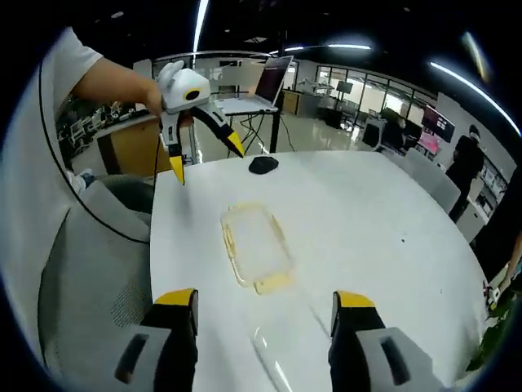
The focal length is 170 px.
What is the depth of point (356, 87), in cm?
373.1
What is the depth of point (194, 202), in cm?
40.0
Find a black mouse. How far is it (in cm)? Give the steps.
Location: (263, 164)
Endpoints: (249, 165), (278, 165)
Span in pixels = 278 - 249 = 29 px
Physical span ≈ 9.4 cm
Depth = focal length × physical span / span in pixels = 170 × 9.4 / 29 = 55.1 cm
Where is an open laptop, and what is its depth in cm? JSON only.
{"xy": [265, 90], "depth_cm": 66.0}
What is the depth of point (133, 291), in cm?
22.0
